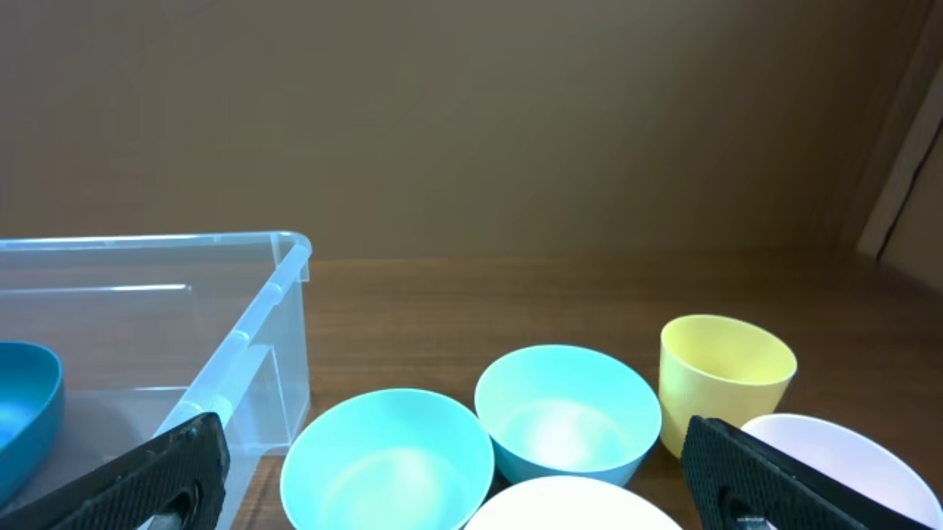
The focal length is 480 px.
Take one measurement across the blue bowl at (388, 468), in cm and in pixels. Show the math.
Physical size ≈ 11.8 cm
Edges: (286, 459), (492, 459)
Apparent size = 492 - 286 = 206 px
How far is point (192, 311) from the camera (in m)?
0.36
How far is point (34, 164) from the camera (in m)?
0.56
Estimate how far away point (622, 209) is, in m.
0.63
